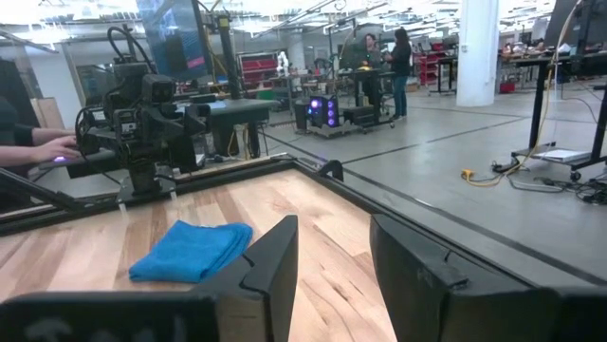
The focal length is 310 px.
The Euclidean distance from the gripper fingertips to the blue cloth at (194, 250) is 15.9 in.
